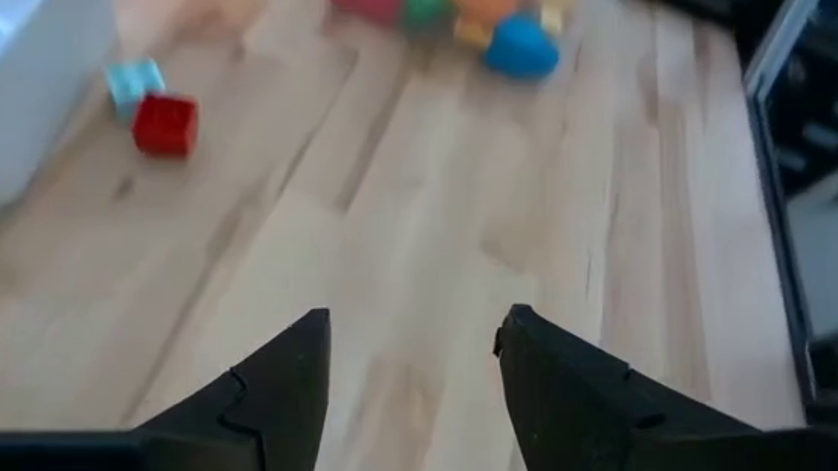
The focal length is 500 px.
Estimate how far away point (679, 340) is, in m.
0.323
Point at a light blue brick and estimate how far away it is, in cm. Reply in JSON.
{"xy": [136, 80], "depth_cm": 31.2}
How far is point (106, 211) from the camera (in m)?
0.283
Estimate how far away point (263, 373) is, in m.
0.073
